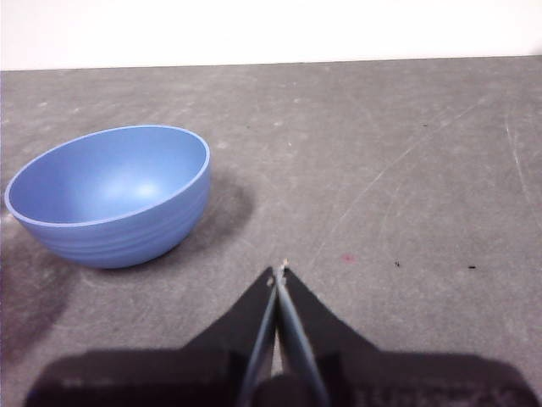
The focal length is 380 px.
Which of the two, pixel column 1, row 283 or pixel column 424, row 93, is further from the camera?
Pixel column 424, row 93.
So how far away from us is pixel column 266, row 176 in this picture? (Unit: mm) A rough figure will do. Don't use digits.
Four hundred four millimetres.
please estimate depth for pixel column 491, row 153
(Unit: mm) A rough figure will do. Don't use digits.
Four hundred ten millimetres.
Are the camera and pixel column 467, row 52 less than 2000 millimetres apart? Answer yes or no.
Yes.
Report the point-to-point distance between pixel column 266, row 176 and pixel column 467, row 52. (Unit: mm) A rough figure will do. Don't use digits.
Five hundred twenty-three millimetres.
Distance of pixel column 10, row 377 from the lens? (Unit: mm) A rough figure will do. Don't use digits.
Two hundred thirty-four millimetres.
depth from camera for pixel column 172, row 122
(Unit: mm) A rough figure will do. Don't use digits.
Five hundred thirty-nine millimetres.
